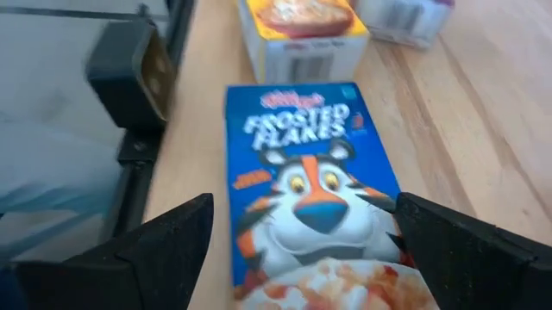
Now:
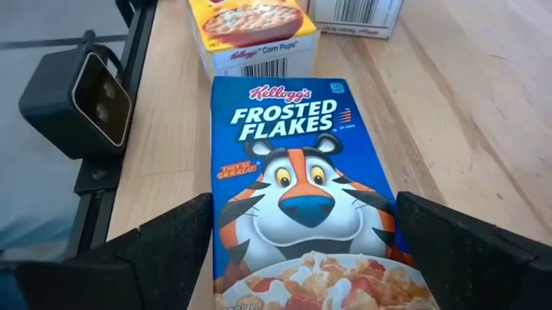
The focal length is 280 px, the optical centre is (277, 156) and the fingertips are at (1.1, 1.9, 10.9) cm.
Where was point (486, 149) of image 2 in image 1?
[514, 165]
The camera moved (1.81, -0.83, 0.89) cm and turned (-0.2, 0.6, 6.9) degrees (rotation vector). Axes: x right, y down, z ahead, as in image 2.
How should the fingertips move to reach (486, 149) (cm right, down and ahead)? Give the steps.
Match in image 1: (514, 165)
Lens distortion: small
With the camera's turn undone = (514, 165) rotated by (0.2, -0.6, -6.9) degrees = (508, 136)
Parallax in x = 508 - 486 = 22 px
Pixels from centre = 508 - 277 = 231 px
Depth = (focal length · move right - pixels from centre · move ahead) / parallax = (280 · 1.81 - 231 · 0.89) / 22 = (506.8 - 205.59) / 22 = 301.21 / 22 = 13.7 cm
Right of the camera = (x - centre x) · depth / focal length = (486 - 277) · 13.7 / 280 = 10.2 cm
Down from the camera = (y - centre y) · depth / focal length = (149 - 156) · 13.7 / 280 = -0.3 cm
From the fingertips = (right, down, depth) - fingertips = (10.2, -0.3, 13.7) - (1.1, 1.9, 10.9) = (9.1, -2.2, 2.8) cm
Would closing now pinch that exact spot? no
